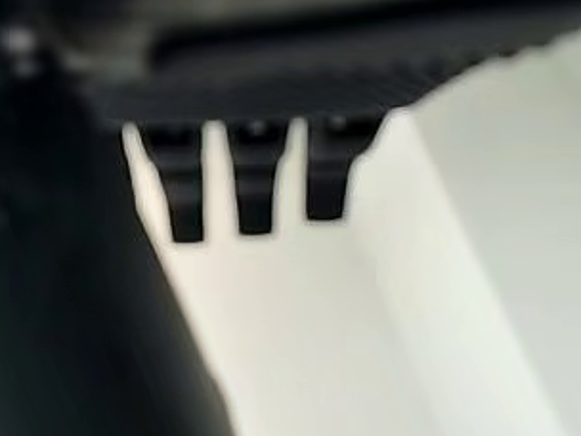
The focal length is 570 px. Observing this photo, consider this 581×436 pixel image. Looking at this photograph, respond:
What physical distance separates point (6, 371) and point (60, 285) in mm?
11

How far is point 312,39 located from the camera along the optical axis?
5.9 cm

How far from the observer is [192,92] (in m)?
0.07

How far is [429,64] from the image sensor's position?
68 mm

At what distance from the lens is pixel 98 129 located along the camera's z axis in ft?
0.20

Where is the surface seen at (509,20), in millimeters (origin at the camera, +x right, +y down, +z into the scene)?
(23, -21, 61)

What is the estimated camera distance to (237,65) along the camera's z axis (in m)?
0.06

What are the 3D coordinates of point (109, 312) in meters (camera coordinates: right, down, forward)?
(-0.020, 0.010, 0.062)

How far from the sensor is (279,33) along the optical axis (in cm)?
5.8

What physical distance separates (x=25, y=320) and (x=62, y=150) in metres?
0.02

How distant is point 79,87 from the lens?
58mm

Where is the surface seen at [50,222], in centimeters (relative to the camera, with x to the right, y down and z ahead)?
(-2.4, 0.0, 5.7)

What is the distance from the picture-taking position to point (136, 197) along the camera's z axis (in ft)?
0.23

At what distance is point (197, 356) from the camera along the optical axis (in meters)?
0.08

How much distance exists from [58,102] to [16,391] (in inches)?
1.20
